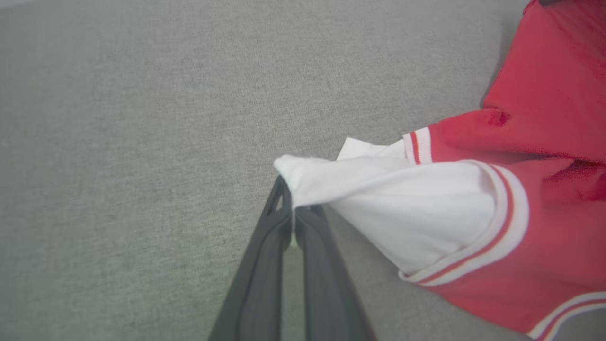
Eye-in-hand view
Query: Of the two, the white sleeve at 416,208 and the surface at 282,83, which is closest to the camera?
Result: The white sleeve at 416,208.
Query: Where along the depth axis is the surface at 155,253, counting from the camera in centimeters? Roughly is fine. Don't use digits.
Result: Thirteen centimetres.
Query: Could you estimate how far the surface at 52,47 is from the camera in centimeters? Roughly is fine. Don't use digits.
Result: Twenty-one centimetres.
Query: Could you estimate how far the surface at 218,214 is from the camera in centimeters? Roughly is fine. Don't use digits.
Result: Fourteen centimetres.
Query: Say how far the white sleeve at 416,208 is from the surface at 223,181. Give it in centimeters. Roughly is fine. Don't use digits.
Result: Eleven centimetres.
Query: Does the surface at 171,263 lie beyond 26 centimetres of the camera?
Result: No.
Query: How far off is the surface at 282,83 from the surface at 155,253 in centimeters? Roughly is fine. Don't use digits.
Result: Fifteen centimetres.
